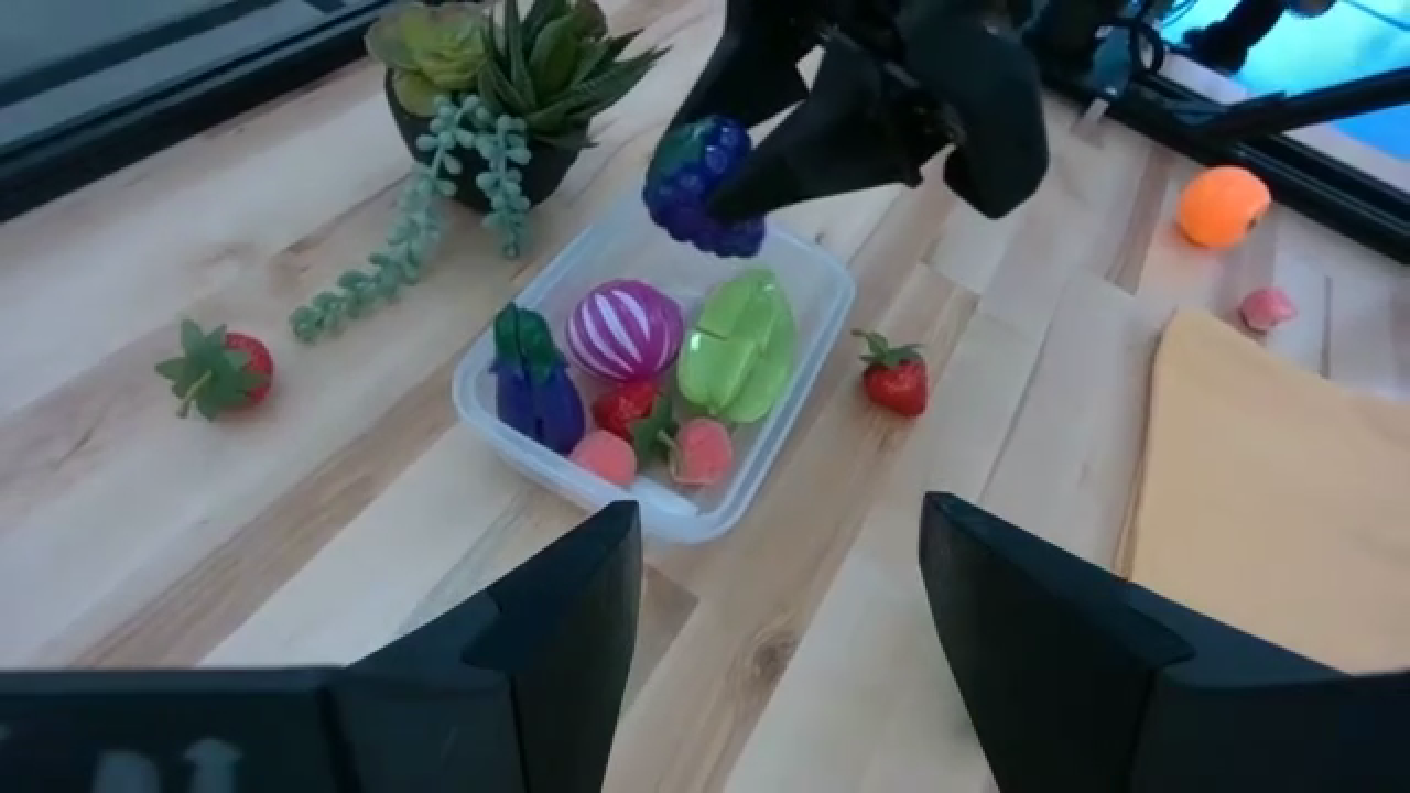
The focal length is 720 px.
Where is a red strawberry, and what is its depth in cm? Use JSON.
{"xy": [893, 377], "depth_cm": 35.2}
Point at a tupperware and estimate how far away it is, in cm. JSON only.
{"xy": [673, 525], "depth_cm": 25.1}
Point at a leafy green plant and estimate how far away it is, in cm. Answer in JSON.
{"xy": [556, 69], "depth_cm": 32.3}
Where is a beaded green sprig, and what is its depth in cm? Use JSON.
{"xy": [468, 128], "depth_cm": 33.5}
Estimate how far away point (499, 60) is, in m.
0.33
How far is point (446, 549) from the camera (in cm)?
28.3
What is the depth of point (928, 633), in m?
0.30
